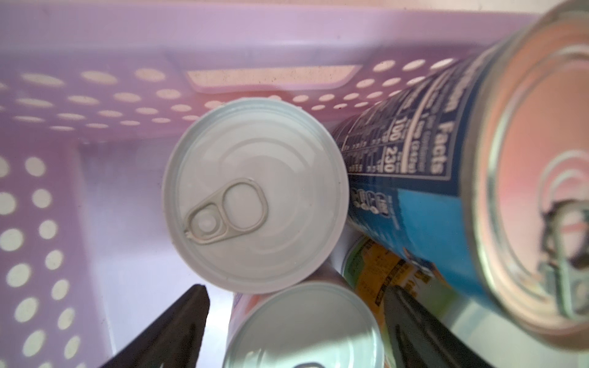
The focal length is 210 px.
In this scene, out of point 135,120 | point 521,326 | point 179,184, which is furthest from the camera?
point 135,120

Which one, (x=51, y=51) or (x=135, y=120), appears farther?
(x=135, y=120)

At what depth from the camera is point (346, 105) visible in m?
0.131

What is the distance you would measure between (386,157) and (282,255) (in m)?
0.056

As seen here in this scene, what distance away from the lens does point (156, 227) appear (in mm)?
133

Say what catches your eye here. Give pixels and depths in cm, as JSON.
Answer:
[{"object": "upright silver-topped can", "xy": [302, 327], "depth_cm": 9.2}]

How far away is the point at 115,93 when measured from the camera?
0.249 ft

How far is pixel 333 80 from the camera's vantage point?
0.095 m

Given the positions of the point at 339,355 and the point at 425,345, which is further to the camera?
the point at 339,355

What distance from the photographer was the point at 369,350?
10.0 cm

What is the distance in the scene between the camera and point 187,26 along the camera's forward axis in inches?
2.38

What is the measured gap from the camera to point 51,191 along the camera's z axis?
0.104 m

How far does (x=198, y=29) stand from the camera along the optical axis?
2.40 inches

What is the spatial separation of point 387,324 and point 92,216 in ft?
0.564

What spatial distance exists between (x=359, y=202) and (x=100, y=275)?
0.160 meters

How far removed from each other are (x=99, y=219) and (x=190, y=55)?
0.121 m

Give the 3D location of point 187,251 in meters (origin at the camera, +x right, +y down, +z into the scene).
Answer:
(-0.043, 0.026, 0.082)

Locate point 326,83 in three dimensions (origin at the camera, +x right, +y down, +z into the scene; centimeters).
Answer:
(1.5, -4.2, 9.6)
